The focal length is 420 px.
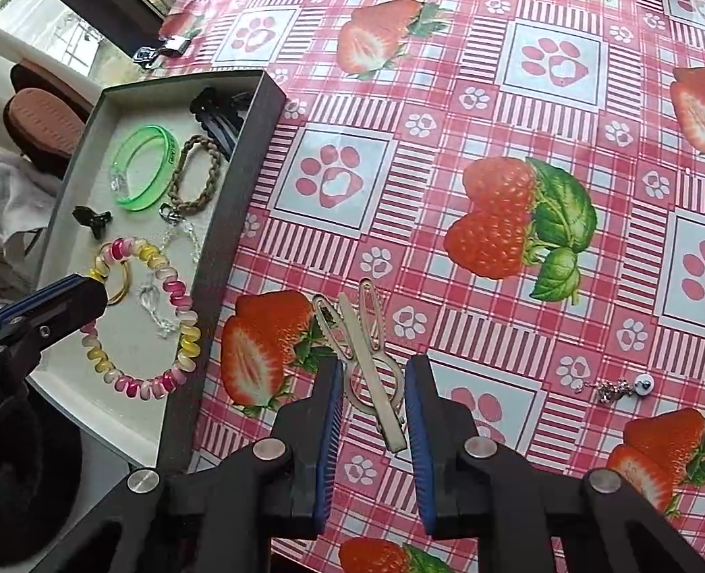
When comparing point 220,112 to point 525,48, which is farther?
point 220,112

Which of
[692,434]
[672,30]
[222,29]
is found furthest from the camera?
[222,29]

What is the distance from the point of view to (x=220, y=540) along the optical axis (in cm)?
5.7

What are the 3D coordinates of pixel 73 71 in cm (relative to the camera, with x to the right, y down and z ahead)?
(-52.2, -38.4, 56.2)

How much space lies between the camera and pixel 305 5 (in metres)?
0.306

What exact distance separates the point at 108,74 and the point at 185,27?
249.4cm

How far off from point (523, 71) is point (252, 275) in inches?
9.08

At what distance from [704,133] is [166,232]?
0.399 m

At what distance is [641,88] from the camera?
20.7 cm

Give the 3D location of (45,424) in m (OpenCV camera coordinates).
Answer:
(-0.658, 0.302, 0.674)

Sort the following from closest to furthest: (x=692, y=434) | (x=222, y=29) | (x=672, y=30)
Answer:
(x=692, y=434)
(x=672, y=30)
(x=222, y=29)

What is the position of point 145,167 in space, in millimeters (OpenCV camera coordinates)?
(-182, -101, 321)

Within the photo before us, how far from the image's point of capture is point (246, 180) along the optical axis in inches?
10.74

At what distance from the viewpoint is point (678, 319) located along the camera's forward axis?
0.184m

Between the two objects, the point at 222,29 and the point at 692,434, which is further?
the point at 222,29

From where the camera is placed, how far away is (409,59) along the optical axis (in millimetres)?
263

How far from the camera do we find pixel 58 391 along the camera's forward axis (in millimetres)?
301

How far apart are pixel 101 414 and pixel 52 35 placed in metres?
3.813

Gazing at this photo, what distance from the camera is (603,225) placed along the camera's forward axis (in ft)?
0.680

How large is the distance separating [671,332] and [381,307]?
0.175m

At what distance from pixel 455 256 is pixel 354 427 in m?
0.117

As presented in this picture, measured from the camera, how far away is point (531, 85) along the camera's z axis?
0.764 feet

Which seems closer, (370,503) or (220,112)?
(370,503)
